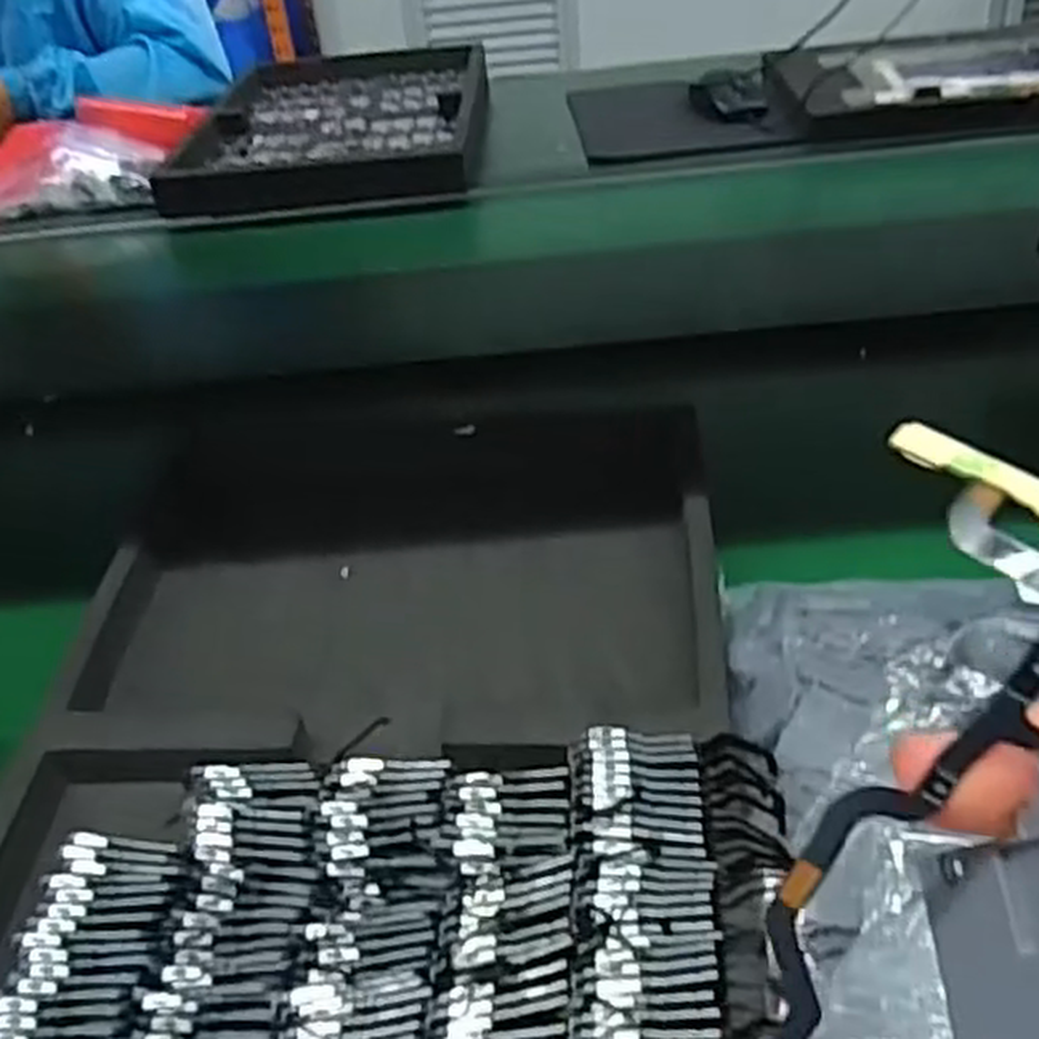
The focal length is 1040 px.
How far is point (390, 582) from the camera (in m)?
0.491
